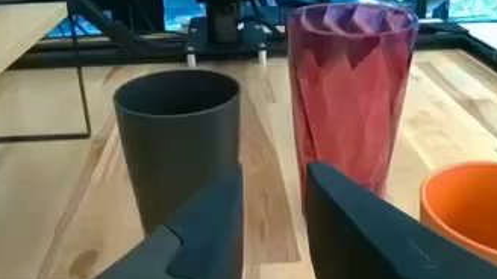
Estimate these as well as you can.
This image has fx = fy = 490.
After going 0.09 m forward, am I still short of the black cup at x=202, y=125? Yes.
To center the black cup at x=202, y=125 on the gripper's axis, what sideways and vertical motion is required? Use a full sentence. In the gripper's own frame, pointing the fingers straight at the black cup at x=202, y=125 calls for a shift of 2.7 cm left and 4.9 cm down.
